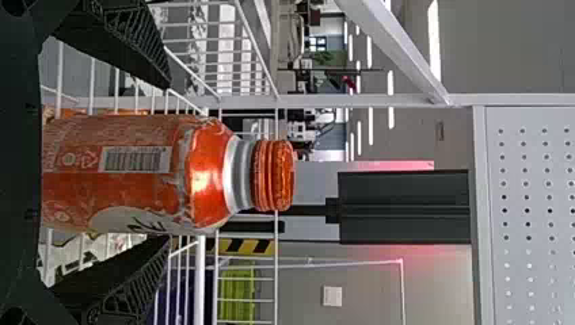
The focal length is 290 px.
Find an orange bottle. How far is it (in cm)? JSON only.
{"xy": [159, 174], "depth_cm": 12.9}
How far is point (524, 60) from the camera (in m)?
2.372
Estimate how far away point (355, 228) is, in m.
1.325
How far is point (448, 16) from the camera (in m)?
3.621
